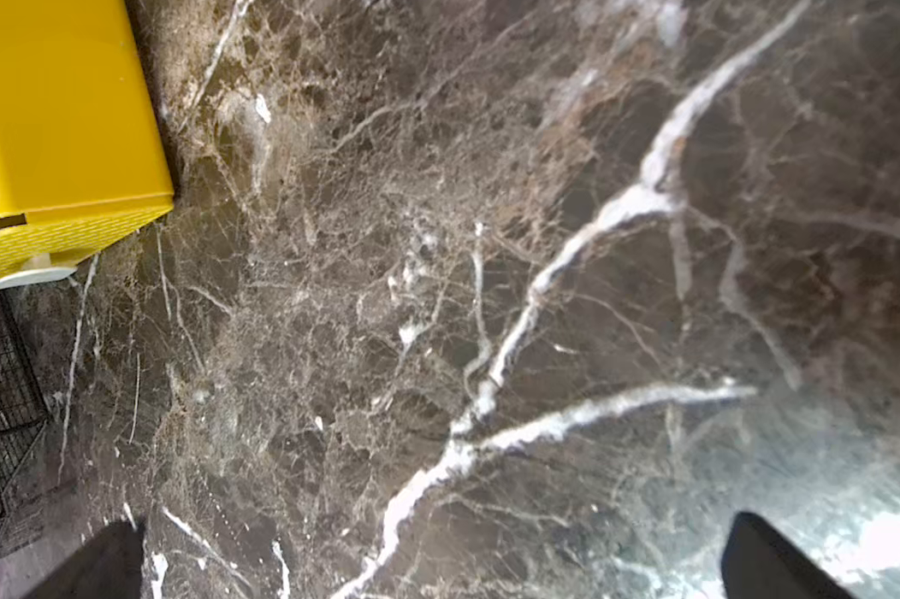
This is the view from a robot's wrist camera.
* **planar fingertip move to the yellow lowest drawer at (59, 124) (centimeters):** left: 15 and up: 2
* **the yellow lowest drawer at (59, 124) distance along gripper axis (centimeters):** 17
